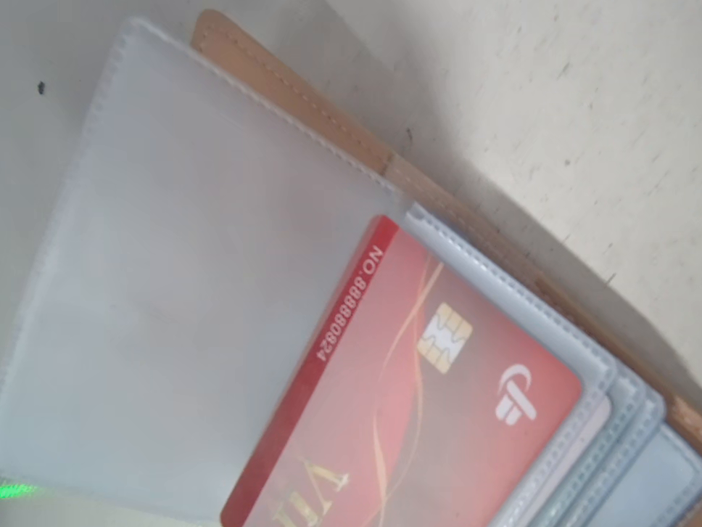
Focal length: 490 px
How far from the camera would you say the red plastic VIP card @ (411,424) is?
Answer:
9.5 centimetres
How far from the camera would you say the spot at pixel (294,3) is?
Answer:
15.5 centimetres
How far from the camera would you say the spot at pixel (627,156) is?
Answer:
8.7 centimetres
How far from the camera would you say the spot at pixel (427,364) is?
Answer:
9.5 centimetres
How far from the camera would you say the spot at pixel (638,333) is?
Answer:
8.2 centimetres
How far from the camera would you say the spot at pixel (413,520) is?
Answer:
9.2 centimetres
